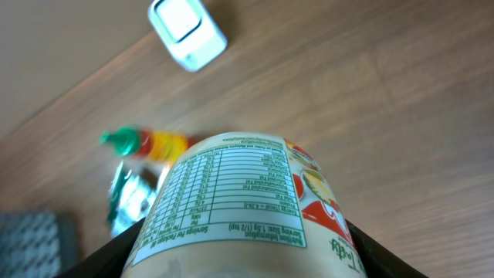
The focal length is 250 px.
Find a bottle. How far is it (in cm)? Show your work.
Location: (140, 143)
Edge pixels: (143, 158), (148, 130)
Apparent size = sqrt((148 - 143)^2 + (158 - 130)^2) = 28 px
True size: about 4.1 cm
Distance = focal length * true size / apparent size = 250 * 4.1 / 28 = 36.6 cm
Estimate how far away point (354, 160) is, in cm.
36.4
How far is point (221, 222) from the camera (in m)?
0.061
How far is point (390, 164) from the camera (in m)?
0.346
